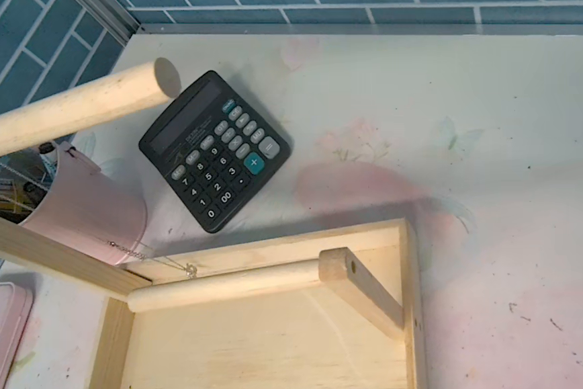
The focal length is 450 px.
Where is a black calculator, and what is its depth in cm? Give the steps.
Position in the image: (215, 148)
Endpoints: (173, 189), (255, 107)
Size in the image = √((255 − 173)² + (189 − 107)²) = 116 px
True size ≈ 12.2 cm
Distance = focal length × true size ÷ size in the image = 450 × 12.2 ÷ 116 = 47.3 cm
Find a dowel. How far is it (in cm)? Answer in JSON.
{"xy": [125, 92], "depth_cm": 20.0}
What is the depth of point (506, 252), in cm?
35.9
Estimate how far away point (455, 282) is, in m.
0.365
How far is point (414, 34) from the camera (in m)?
0.486
